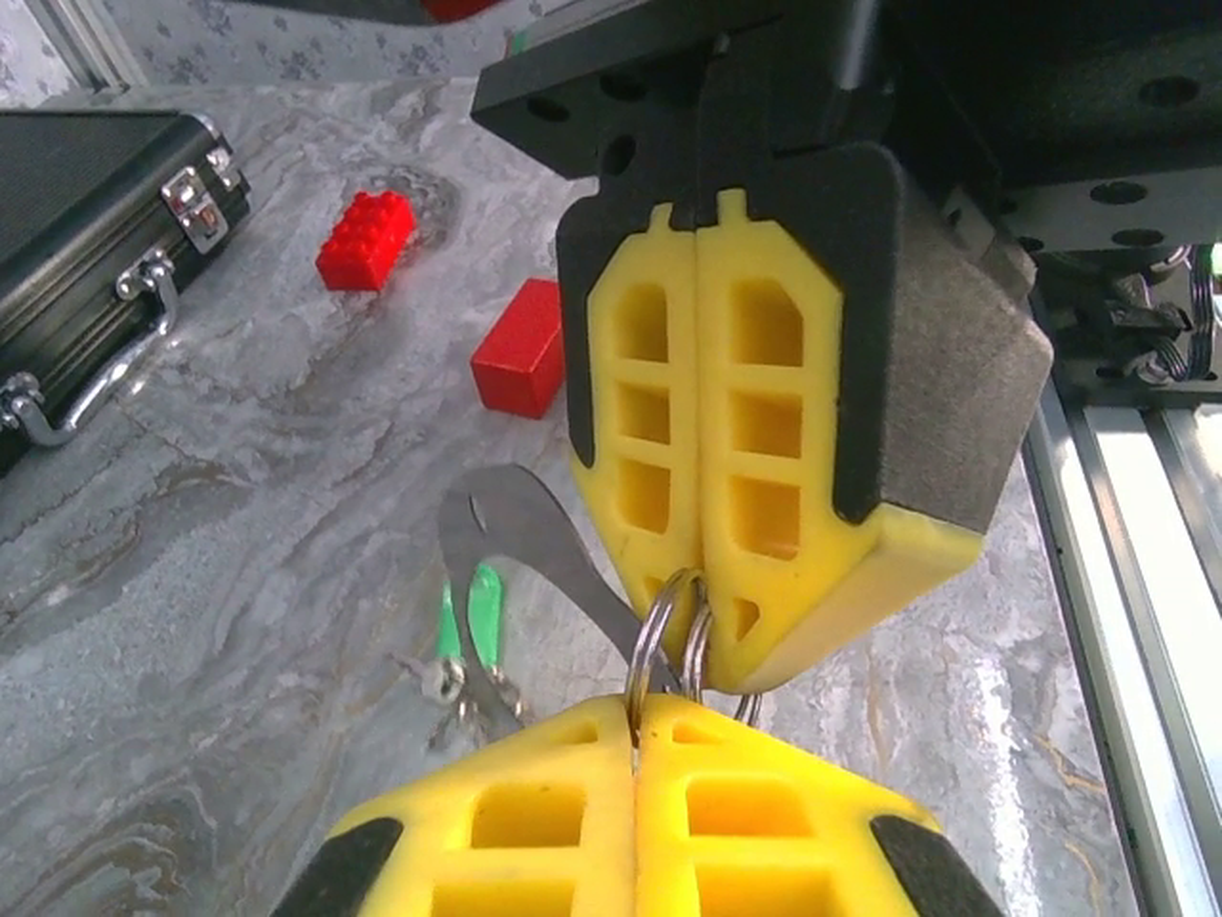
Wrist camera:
the studded red block at [367, 239] width estimate	1.3 inches
measured depth of the studded red block at [367, 239]	15.8 inches
